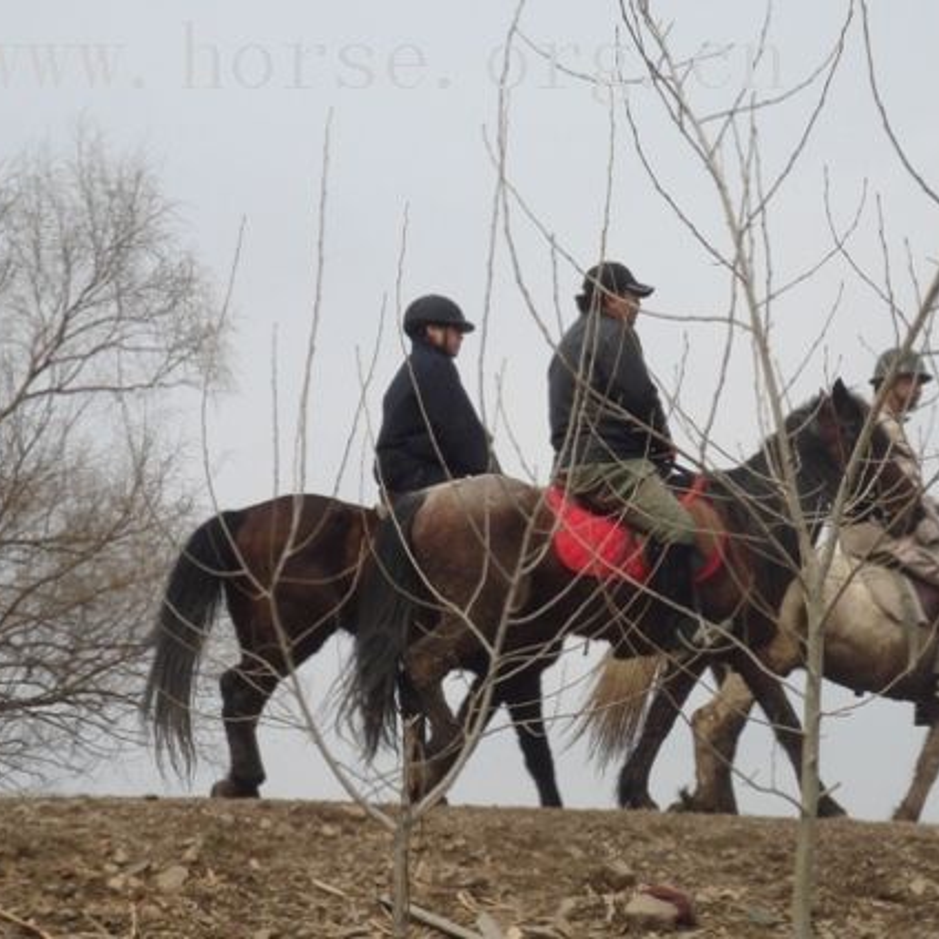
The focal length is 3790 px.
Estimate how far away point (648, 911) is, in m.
15.28
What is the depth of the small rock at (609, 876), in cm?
1600.2
